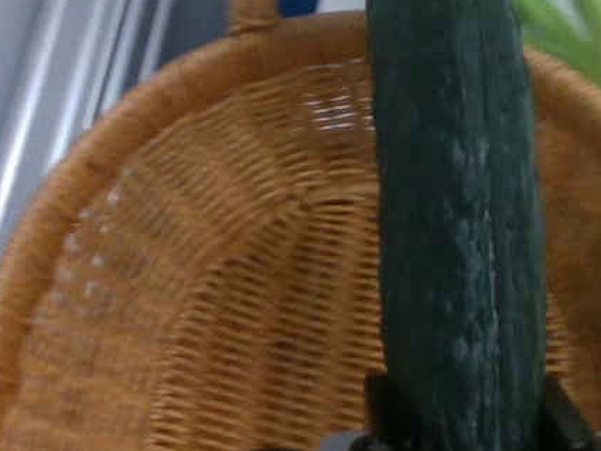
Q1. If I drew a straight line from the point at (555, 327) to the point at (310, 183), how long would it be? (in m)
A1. Just about 0.121 metres.

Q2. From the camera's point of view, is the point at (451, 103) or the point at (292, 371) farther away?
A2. I think the point at (292, 371).

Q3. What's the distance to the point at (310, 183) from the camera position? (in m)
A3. The point at (310, 183) sits about 0.379 metres away.

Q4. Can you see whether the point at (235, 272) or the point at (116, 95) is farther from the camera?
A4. The point at (116, 95), it's more distant.

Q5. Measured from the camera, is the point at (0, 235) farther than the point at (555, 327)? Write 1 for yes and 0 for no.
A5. 1

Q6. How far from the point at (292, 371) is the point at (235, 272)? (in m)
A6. roughly 0.052 metres

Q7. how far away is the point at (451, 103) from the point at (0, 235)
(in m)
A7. roughly 0.415 metres

